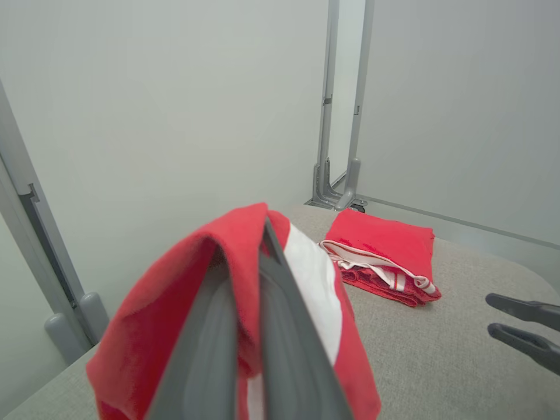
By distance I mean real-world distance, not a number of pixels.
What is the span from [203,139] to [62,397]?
0.576 m

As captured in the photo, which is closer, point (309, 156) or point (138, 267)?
point (138, 267)

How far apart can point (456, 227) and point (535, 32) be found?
70.2cm

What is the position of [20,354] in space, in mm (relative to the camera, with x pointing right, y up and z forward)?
(-482, -271, 485)

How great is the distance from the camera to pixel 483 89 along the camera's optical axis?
3.101ft

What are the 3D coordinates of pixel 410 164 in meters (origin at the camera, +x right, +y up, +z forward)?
(0.523, 0.187, 1.193)

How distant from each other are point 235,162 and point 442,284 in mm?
598

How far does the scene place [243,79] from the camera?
77.6 centimetres

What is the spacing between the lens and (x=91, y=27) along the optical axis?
1.455 ft

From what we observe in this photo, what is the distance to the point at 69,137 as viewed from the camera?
1.517 feet

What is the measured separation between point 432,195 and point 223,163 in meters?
0.874

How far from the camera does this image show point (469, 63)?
0.932 metres

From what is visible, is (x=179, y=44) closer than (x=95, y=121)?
No

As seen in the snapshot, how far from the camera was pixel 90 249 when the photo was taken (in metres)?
0.552

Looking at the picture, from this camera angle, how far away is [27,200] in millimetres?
439

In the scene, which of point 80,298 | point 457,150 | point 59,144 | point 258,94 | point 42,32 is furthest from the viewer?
point 457,150

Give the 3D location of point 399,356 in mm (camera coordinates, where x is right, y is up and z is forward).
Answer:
(139, -171, 349)

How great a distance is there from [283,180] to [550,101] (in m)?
0.849

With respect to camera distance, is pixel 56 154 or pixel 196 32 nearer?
pixel 56 154

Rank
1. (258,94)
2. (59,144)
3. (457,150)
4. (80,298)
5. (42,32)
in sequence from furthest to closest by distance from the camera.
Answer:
(457,150) > (258,94) > (80,298) > (59,144) > (42,32)

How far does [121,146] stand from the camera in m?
0.544

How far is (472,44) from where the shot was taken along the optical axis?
0.902m

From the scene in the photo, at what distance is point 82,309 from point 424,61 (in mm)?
1232
